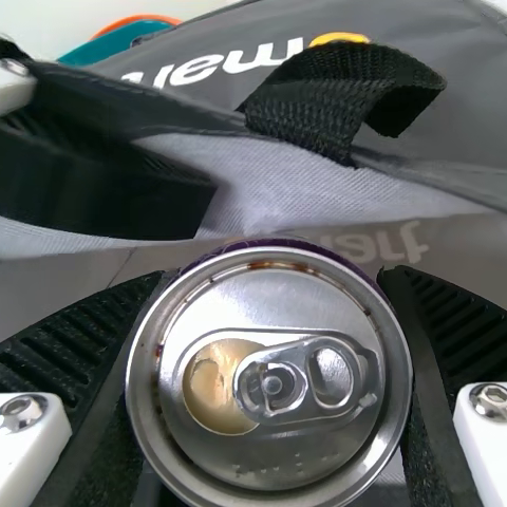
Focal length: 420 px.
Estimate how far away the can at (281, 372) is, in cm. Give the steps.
Actual size ≈ 5.5 cm
Opposite edges: (126, 372), (411, 372)
Size in the image = 411 − 126 = 285 px
Distance from the camera = focal length × actual size ÷ size in the image = 420 × 5.5 ÷ 285 = 8.1 cm
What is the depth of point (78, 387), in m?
0.075
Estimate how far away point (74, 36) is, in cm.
60.5
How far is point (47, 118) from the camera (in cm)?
11.9
